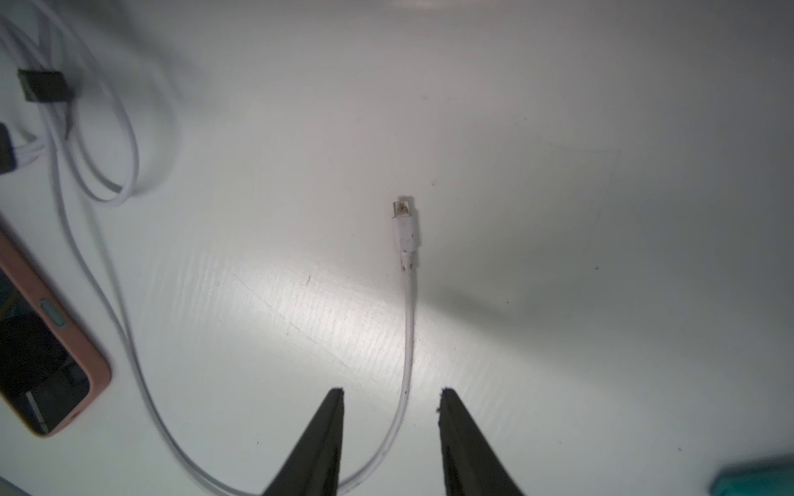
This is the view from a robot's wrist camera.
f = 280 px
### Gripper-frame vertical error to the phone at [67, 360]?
5.0 centimetres down

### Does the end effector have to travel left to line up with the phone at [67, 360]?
yes

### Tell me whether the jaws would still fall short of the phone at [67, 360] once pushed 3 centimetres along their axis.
yes

